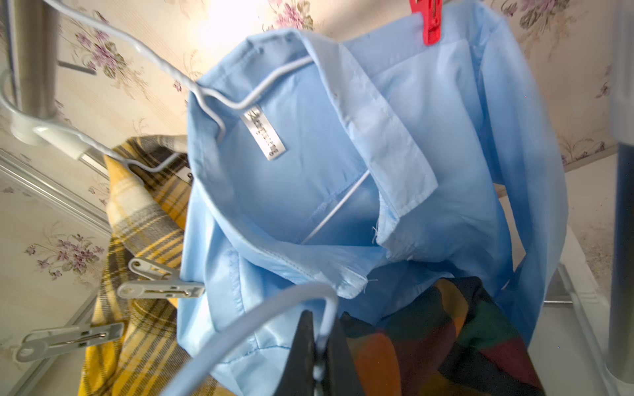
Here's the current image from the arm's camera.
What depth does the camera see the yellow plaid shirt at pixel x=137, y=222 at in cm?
19.2 centimetres
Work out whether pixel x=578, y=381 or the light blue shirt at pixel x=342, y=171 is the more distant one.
pixel x=578, y=381
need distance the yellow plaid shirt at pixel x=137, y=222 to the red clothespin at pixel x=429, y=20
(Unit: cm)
27.9 centimetres
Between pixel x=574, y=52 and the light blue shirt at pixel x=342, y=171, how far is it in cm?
47.3 centimetres
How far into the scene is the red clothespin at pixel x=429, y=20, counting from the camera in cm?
16.2 centimetres
